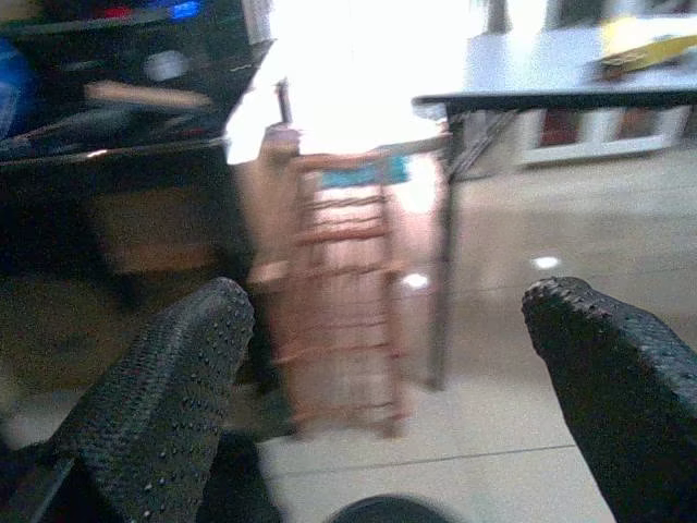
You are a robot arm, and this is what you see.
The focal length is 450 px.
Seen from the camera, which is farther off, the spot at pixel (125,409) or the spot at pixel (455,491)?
spot at pixel (455,491)
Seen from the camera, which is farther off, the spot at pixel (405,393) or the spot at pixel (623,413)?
spot at pixel (405,393)
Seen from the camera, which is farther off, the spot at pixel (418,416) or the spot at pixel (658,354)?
spot at pixel (418,416)
